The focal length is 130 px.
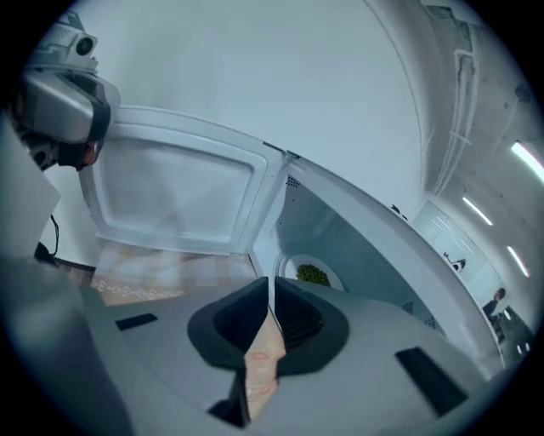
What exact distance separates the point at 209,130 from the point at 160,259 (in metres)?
0.25

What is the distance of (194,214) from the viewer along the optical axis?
0.21 m

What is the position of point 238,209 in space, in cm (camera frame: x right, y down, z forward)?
(-6.3, -1.2, 23.1)

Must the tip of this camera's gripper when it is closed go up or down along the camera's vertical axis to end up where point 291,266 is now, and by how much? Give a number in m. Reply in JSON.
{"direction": "down", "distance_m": 0.058}

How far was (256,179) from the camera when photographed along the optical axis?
0.646ft

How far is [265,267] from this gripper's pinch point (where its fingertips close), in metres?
0.16

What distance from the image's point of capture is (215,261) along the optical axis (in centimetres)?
25.7

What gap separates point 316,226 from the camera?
0.38 meters

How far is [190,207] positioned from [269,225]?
152 mm

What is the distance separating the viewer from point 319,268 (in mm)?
291

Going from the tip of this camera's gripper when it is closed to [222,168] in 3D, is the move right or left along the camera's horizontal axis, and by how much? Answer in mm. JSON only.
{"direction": "left", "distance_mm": 68}

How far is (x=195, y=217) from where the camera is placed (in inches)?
8.36

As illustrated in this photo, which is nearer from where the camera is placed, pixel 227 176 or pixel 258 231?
pixel 227 176

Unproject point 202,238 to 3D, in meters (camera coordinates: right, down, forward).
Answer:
(-0.143, 0.046, 0.241)

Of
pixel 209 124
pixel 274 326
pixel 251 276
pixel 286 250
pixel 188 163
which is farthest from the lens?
pixel 286 250

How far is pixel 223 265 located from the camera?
0.26 meters

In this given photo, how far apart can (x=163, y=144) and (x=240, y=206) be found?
153 millimetres

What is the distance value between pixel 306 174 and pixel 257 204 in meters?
0.10

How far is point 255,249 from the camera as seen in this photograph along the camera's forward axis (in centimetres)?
28.3

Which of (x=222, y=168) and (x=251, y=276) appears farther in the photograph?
(x=251, y=276)

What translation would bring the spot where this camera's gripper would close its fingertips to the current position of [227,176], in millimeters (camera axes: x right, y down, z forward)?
(-64, -115, 83)

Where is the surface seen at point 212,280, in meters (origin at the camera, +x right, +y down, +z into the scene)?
(-0.118, 0.126, 0.224)

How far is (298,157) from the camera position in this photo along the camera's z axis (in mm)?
184

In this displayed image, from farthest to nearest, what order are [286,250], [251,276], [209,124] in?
1. [286,250]
2. [251,276]
3. [209,124]

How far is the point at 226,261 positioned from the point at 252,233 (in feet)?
0.29

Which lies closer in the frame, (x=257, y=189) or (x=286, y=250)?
(x=257, y=189)

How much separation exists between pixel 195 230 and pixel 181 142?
15.8 centimetres
